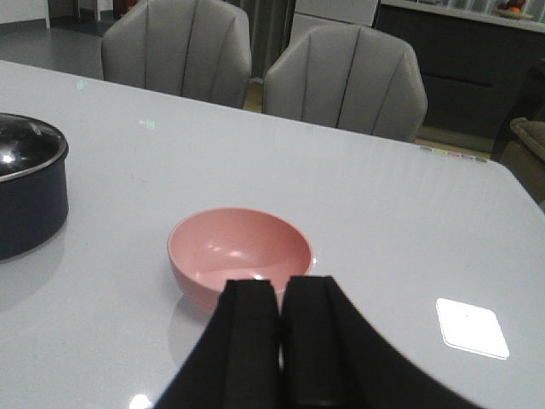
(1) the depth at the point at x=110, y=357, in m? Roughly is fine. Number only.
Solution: 0.33
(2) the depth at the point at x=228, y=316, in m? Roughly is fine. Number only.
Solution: 0.09
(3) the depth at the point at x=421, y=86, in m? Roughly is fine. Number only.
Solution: 1.17
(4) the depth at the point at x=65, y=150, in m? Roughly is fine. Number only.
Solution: 0.43
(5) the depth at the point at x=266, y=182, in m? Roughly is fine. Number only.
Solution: 0.64
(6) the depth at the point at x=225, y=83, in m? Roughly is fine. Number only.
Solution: 1.29
